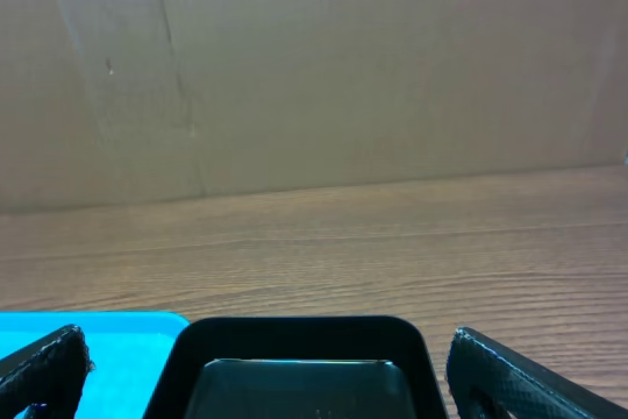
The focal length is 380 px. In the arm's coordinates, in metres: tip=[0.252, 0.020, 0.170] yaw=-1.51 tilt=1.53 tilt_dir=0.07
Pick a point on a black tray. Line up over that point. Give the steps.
Black tray: at (297, 332)
Where the gripper would land: below the image
Error right in the image ≈ 0.005 m
Error up in the image ≈ 0.158 m
Image right, in the arm's axes = (cos(yaw), sin(yaw)) = (cos(-1.51), sin(-1.51)) = (0.061, -0.998)
Image up, in the arm's axes = (-sin(yaw), cos(yaw)) = (0.998, 0.061)
Move = error right × image right + error up × image up = 0.005 × (0.061, -0.998) + 0.158 × (0.998, 0.061) = (0.158, 0.005) m
Goal = tip + move = (0.252, 0.020) + (0.158, 0.005) = (0.410, 0.025) m
Length of the move = √(0.158² + 0.005²) = 0.158 m
Lined up to begin with (within 0.02 m)? 0.158 ≥ 0.02, so no
